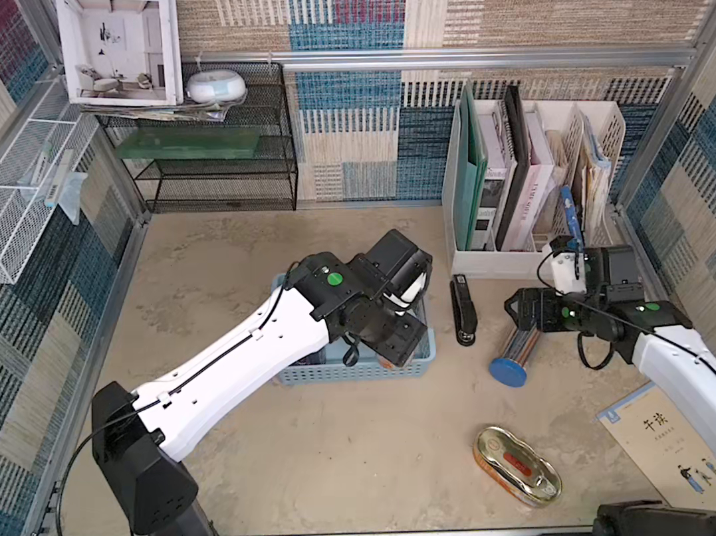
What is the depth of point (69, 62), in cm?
80.5
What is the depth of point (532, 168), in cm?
87.1
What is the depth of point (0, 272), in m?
0.652
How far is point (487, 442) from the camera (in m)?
0.833
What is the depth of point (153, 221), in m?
1.206
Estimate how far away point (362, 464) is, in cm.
85.3
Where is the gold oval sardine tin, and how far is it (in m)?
(526, 475), 0.804 m
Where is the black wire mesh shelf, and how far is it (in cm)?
(265, 181), 121.4 cm
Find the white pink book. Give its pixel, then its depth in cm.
(530, 180), 88.0 cm
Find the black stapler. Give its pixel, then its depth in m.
(461, 297), 1.032 m
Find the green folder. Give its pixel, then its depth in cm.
(471, 160), 86.4 cm
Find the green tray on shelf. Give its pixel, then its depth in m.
(217, 143), 1.014 m
